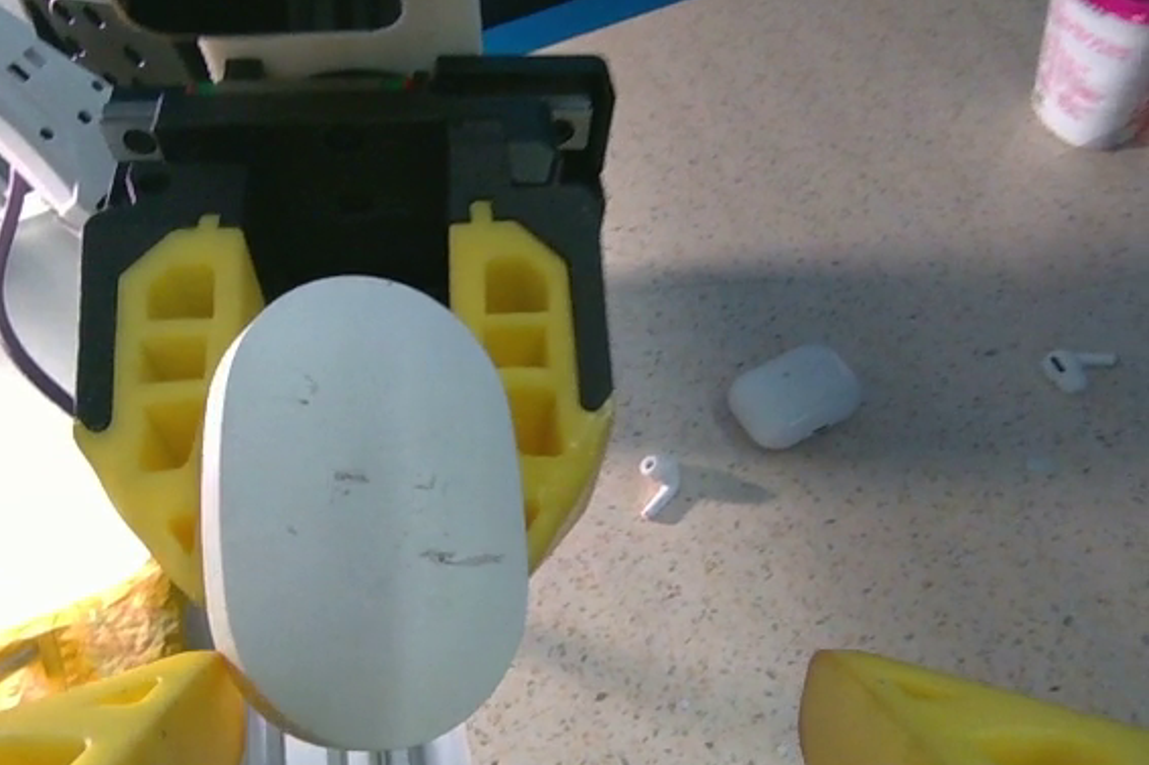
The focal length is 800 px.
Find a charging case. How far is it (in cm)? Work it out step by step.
Location: (368, 514)
Opposite edges: (346, 276), (377, 747)
Size in the image = √((377 − 346)² + (747 − 276)²) = 472 px
Real size ≈ 5.1 cm
Distance = focal length × real size ÷ size in the image = 800 × 5.1 ÷ 472 = 8.6 cm
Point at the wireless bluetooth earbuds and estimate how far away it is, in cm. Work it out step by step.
Location: (660, 471)
Opposite edges: (659, 455), (659, 512)
Size in the image = 512 − 455 = 57 px
Real size ≈ 2.8 cm
Distance = focal length × real size ÷ size in the image = 800 × 2.8 ÷ 57 = 39.3 cm
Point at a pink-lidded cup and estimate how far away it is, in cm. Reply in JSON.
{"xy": [1097, 25], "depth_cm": 39.6}
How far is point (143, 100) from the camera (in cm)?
14.8
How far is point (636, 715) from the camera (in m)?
0.338
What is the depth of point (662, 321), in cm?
45.6
